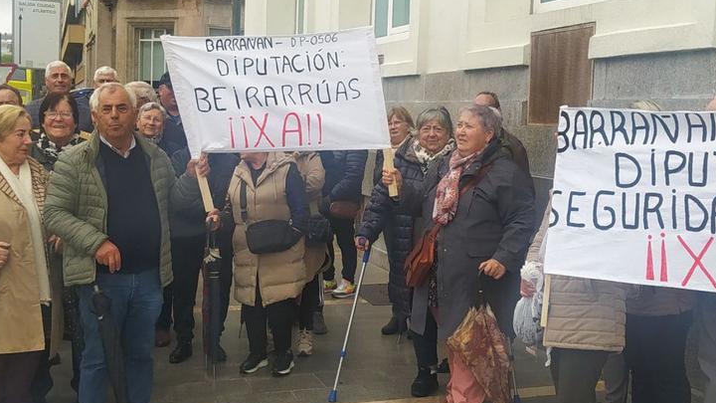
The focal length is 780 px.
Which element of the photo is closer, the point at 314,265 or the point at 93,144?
the point at 93,144

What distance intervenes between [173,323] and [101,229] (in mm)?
2669

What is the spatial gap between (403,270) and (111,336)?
2108 millimetres

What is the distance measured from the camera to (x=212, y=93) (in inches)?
195

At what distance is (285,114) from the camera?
4.97 m

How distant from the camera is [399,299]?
5.57 metres

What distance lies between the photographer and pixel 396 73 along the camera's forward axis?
9.55 meters

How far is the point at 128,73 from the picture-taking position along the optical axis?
103 feet

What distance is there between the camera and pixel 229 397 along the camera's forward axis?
509 cm

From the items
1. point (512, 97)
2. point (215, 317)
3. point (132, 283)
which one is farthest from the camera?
point (512, 97)

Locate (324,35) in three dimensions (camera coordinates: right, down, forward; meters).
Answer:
(-0.22, -1.08, 5.05)

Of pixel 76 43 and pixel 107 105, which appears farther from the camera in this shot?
pixel 76 43

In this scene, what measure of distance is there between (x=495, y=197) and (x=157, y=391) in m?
2.61

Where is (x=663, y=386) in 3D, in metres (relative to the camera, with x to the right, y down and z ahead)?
(1.50, 0.91, 3.81)

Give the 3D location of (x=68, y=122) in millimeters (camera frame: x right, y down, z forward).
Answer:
(-1803, -490, 4898)

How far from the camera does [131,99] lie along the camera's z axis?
4.33 meters

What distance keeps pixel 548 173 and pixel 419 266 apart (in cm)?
228

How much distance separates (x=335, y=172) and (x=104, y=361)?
291 centimetres

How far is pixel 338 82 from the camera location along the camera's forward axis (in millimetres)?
5004

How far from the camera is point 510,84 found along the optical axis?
720cm

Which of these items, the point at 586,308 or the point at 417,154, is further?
the point at 417,154

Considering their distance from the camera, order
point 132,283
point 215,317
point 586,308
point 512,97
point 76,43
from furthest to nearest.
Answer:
point 76,43 → point 512,97 → point 215,317 → point 132,283 → point 586,308

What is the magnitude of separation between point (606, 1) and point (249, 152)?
2.97 m
